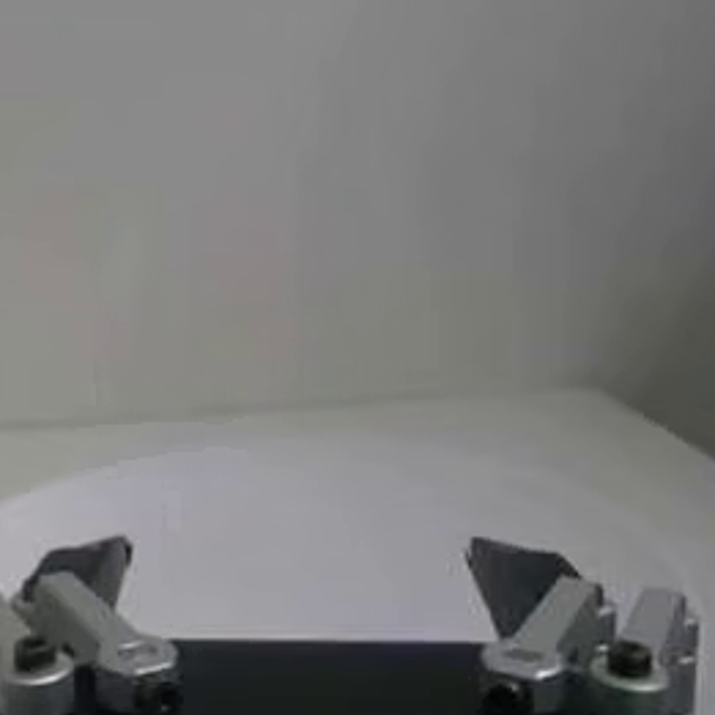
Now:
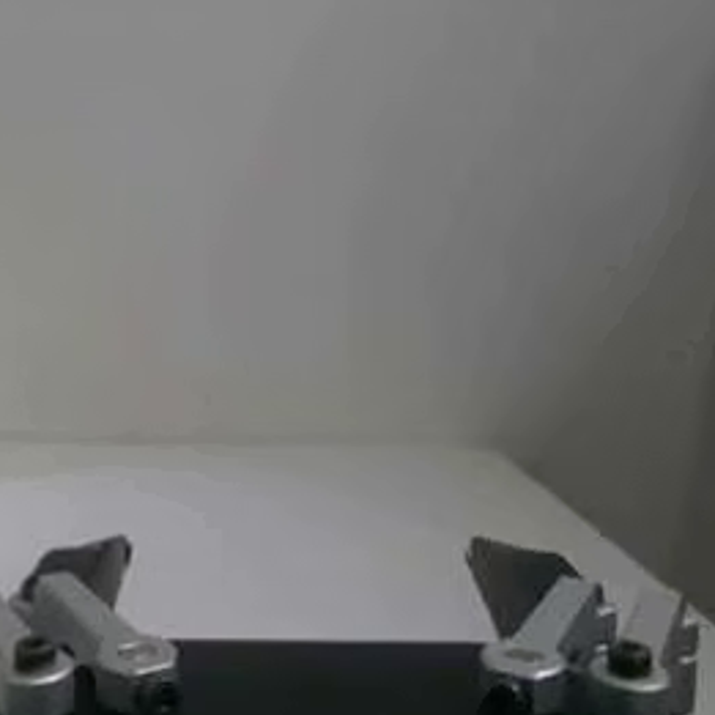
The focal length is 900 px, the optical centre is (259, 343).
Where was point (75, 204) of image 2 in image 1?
[148, 179]
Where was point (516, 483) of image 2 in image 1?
[628, 423]
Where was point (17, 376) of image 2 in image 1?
[106, 358]
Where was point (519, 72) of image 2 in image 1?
out of view
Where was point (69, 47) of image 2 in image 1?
[128, 19]
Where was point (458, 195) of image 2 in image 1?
[541, 130]
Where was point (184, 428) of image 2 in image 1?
[278, 396]
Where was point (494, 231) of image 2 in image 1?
[581, 163]
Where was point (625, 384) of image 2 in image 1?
out of view
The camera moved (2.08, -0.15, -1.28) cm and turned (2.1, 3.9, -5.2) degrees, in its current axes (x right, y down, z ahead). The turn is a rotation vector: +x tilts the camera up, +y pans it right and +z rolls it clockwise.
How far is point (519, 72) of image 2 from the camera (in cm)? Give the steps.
Same point in image 1: out of view, so can't triangulate
Estimated depth ≈ 66.3 cm
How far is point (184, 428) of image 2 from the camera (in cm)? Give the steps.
Same point in image 1: (278, 396)
Lens distortion: small
With the camera's turn undone = (278, 396) rotated by (-2.1, -3.9, 5.2) degrees = (210, 428)
Parallax in x = 210 - 184 = 26 px
Pixels from centre = 210 - 259 = -49 px
Depth = (focal length * move right - pixels from centre * move ahead) / parallax = (900 * 2.08 - (-49) * (-1.28)) / 26 = (1872 - 62.72) / 26 = 1809.28 / 26 = 69.6 cm
